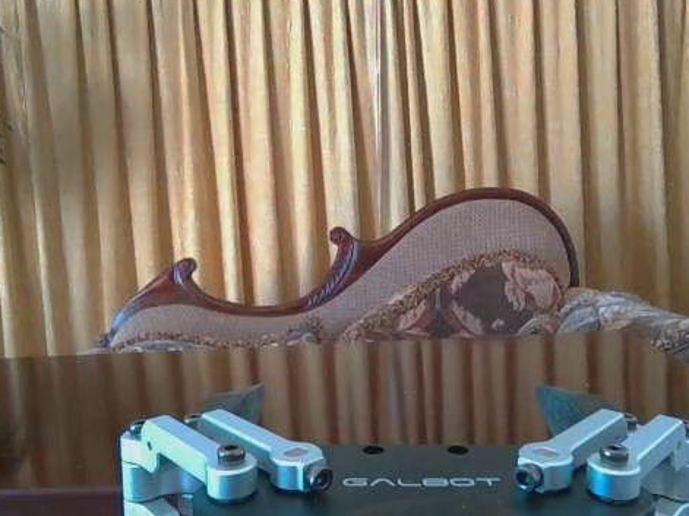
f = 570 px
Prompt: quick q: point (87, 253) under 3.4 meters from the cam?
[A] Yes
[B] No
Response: [A] Yes

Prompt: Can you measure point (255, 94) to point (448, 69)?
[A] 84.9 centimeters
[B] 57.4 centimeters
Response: [A] 84.9 centimeters

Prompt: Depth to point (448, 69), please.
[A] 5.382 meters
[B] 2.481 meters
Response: [B] 2.481 meters

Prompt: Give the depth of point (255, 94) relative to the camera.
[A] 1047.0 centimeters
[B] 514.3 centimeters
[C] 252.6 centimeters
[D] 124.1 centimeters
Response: [C] 252.6 centimeters

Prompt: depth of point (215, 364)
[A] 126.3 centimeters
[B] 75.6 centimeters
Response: [B] 75.6 centimeters

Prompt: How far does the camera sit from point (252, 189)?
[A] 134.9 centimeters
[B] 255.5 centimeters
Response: [B] 255.5 centimeters

